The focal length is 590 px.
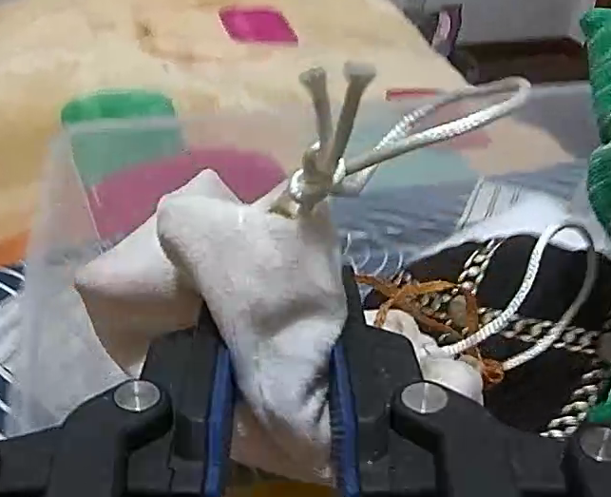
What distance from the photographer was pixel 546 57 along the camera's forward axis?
209.9 centimetres

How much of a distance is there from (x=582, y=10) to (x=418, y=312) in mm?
2350

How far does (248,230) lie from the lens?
0.095m

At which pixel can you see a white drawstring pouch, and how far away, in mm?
(265, 286), 93 mm

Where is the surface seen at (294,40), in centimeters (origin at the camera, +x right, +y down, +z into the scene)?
(-1.3, -25.0, 67.5)

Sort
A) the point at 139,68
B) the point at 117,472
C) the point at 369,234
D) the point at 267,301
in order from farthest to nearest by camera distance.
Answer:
the point at 139,68 → the point at 369,234 → the point at 267,301 → the point at 117,472

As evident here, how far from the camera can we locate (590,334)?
0.149 metres

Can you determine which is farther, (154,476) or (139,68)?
(139,68)

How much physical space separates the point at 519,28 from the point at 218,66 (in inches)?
70.61

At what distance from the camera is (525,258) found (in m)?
0.176

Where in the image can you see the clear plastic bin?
[94, 210]

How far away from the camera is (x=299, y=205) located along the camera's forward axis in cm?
10.0

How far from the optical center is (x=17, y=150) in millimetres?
441

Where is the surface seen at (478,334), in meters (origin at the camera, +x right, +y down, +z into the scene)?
(0.048, 0.025, 0.159)

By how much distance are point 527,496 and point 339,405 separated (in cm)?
3.1

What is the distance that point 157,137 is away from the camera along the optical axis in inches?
7.86

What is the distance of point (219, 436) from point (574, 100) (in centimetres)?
21.9

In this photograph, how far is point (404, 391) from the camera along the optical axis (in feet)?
0.272

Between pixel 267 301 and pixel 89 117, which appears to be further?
pixel 89 117
